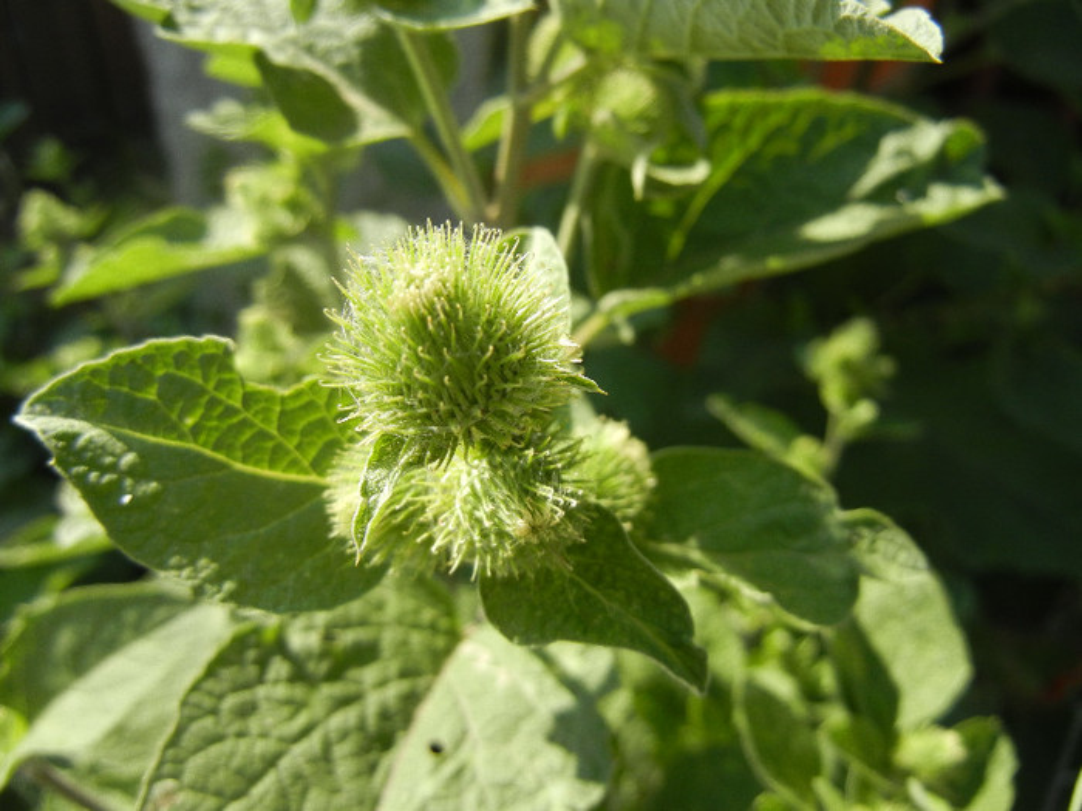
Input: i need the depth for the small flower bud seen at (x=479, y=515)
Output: 10.1 cm
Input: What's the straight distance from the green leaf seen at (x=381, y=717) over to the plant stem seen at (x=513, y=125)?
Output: 7.1 cm
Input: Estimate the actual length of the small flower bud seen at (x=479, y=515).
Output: 1.9 cm
